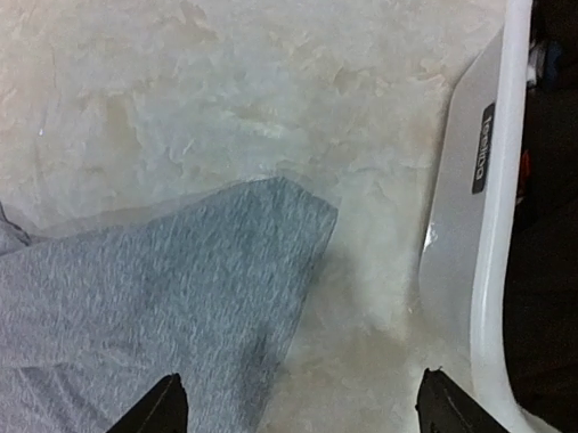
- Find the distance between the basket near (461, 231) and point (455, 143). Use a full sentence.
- The real-world distance between the basket near (461, 231) and point (455, 143) is approximately 73 millimetres.
